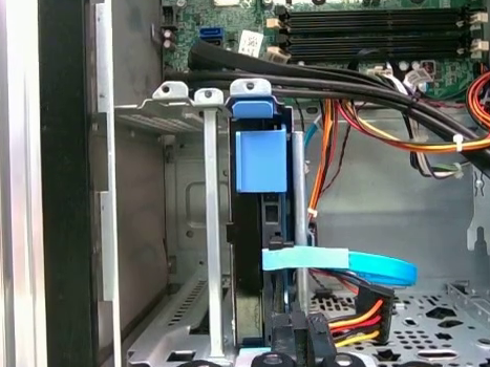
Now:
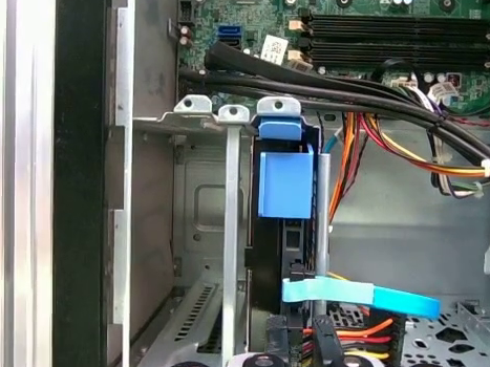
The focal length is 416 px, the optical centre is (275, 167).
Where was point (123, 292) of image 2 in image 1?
[112, 272]
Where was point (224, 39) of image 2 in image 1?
[205, 39]
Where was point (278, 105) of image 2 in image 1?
[250, 86]
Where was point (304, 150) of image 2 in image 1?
[278, 128]
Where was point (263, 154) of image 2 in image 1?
[238, 133]
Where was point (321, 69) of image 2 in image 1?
[300, 63]
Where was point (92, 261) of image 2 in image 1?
[81, 240]
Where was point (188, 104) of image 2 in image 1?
[165, 90]
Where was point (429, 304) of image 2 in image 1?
[406, 267]
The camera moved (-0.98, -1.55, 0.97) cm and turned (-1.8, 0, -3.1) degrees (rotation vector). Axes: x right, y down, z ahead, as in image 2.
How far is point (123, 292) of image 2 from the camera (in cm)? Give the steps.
Match in image 1: (112, 272)
Lens distortion: small
Corrected for the turn = (112, 272) rotated by (1.8, 0, 3.1) degrees = (108, 249)
Shift in y = 249 - 292 = -43 px
Pixels from centre = 249 - 167 = 82 px
Depth = (focal length × move down - pixels from centre × move ahead) / shift = (416 × (-1.55) - 82 × 0.97) / (-43) = (-644.8 - 79.54) / (-43) = -724.34 / (-43) = 16.8 cm
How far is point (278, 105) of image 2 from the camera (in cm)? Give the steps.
Match in image 1: (250, 86)
Lens distortion: small
Corrected for the turn = (250, 86) rotated by (1.8, 0, 3.1) degrees = (255, 71)
Shift in y = 71 - 105 = -34 px
Pixels from centre = 71 - 167 = -96 px
Depth = (focal length × move down - pixels from centre × move ahead) / shift = (416 × (-1.55) - (-96) × 0.97) / (-34) = (-644.8 - (-93.12)) / (-34) = -551.68 / (-34) = 16.2 cm
